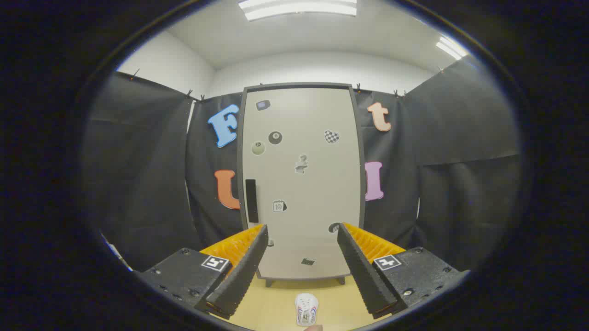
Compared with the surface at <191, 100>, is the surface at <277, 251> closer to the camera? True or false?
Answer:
true
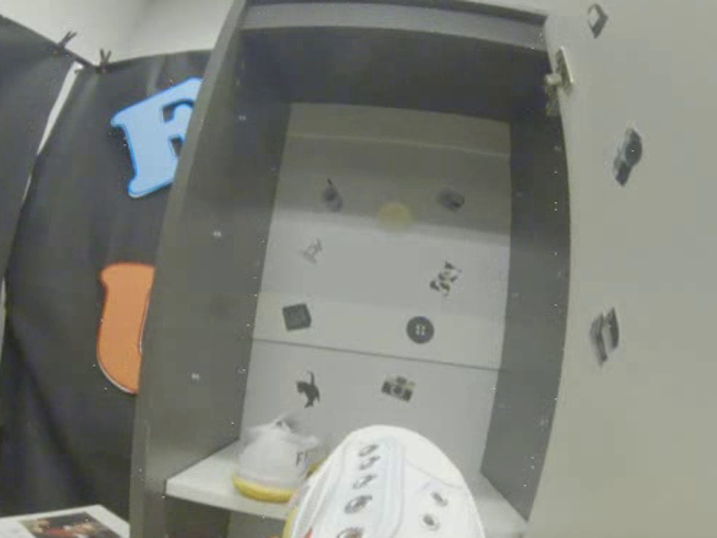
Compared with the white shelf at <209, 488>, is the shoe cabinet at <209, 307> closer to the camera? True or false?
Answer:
false
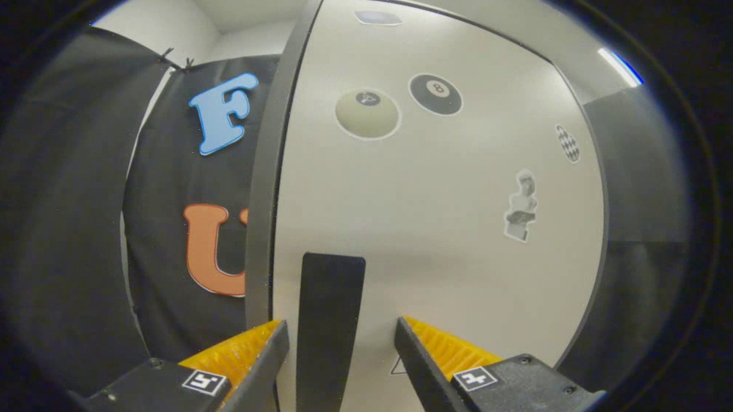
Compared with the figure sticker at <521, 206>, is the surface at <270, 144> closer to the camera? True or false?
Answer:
true
